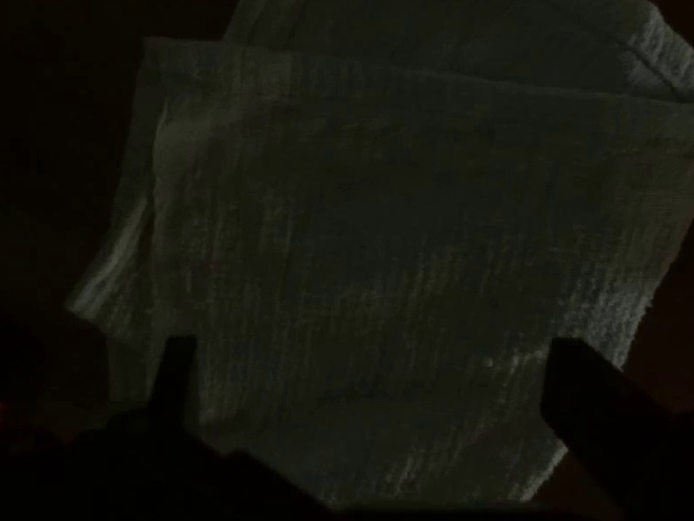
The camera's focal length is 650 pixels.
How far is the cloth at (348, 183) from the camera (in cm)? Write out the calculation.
Actual size ≈ 20.4 cm
Endpoints: (139, 71), (634, 337)
Size in the image = sqrt((634 - 139)^2 + (337 - 71)^2) = 562 px
Depth = focal length * actual size / size in the image = 650 * 20.4 / 562 = 23.6 cm
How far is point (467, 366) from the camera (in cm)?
24.6
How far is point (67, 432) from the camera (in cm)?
29.6
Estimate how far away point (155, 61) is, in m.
0.236
